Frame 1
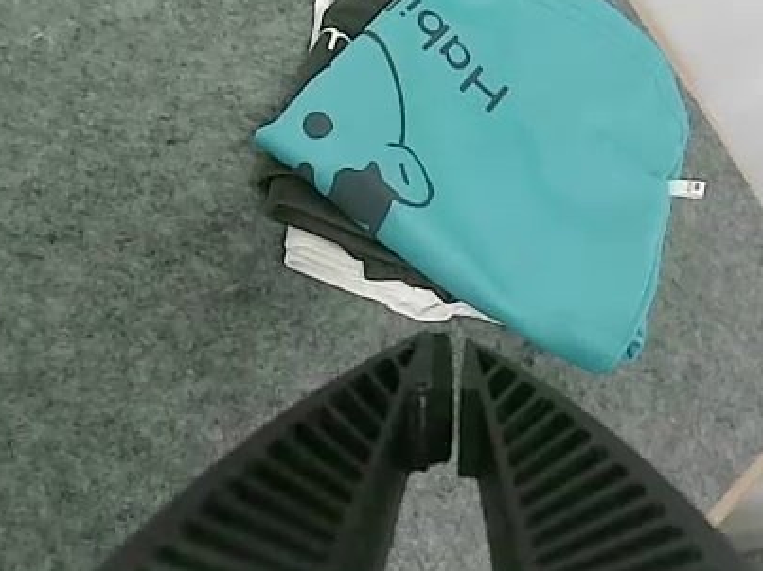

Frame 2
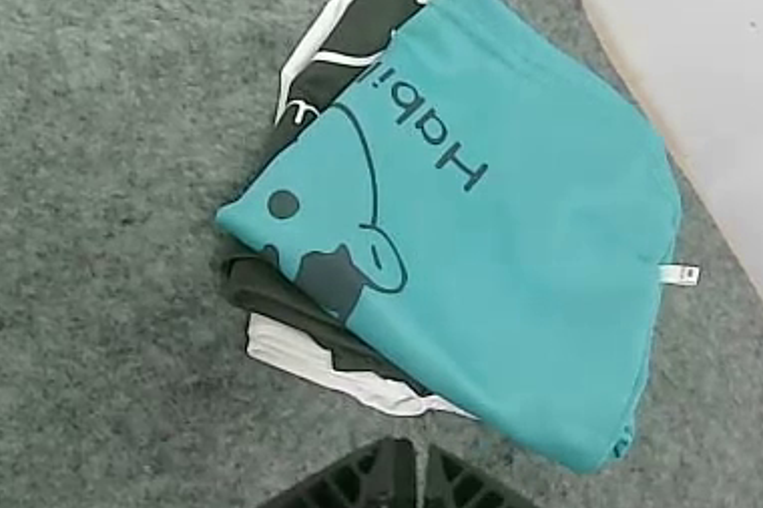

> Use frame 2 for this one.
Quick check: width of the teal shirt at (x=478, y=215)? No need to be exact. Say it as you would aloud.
one hundred thirty-nine millimetres
